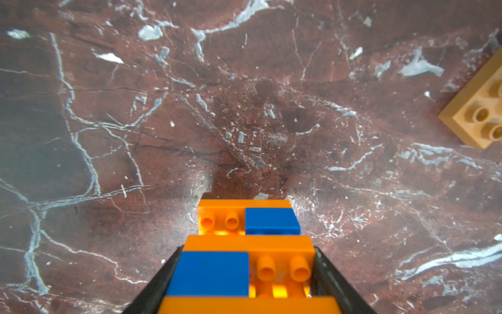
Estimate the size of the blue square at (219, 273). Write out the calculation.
Physical size: about 3.2 cm
Endpoints: (173, 273), (249, 274)
Size in the image = sqrt((249 - 173)^2 + (274 - 273)^2) = 76 px
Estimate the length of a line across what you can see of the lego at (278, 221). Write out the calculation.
Physical size: about 3.1 cm
Endpoints: (245, 221), (297, 221)
Size in the image = 297 - 245 = 52 px
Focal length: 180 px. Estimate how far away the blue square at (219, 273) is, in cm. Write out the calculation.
Depth = focal length * physical size / size in the image = 180 * 3.2 / 76 = 7.6 cm
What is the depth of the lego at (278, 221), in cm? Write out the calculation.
Depth = focal length * physical size / size in the image = 180 * 3.1 / 52 = 10.7 cm
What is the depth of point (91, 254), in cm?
13.8
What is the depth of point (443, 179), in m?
0.12
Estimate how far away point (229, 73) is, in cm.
10.4
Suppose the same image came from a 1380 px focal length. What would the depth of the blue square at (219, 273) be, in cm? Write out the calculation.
Depth = focal length * physical size / size in the image = 1380 * 3.2 / 76 = 58.1 cm
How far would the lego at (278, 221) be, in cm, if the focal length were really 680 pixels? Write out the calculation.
Depth = focal length * physical size / size in the image = 680 * 3.1 / 52 = 40.5 cm
